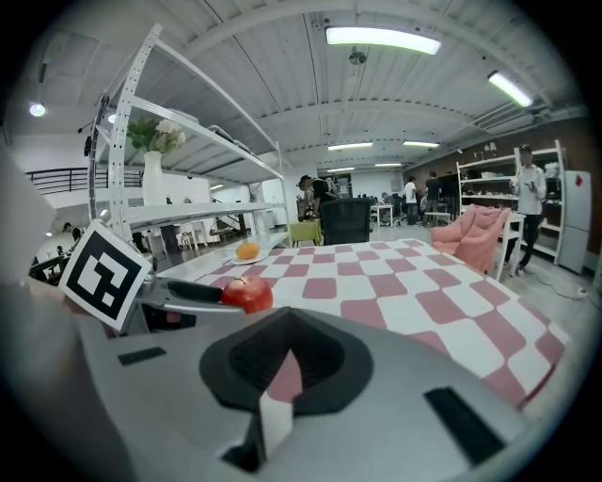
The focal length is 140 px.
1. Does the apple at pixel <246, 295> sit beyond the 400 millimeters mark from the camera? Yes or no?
no
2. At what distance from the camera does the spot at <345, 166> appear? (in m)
4.683
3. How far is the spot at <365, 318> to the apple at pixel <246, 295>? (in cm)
17.6
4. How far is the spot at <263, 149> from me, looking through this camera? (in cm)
174.9
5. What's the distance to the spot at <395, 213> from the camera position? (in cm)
439.1
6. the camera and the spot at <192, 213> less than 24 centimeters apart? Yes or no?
no
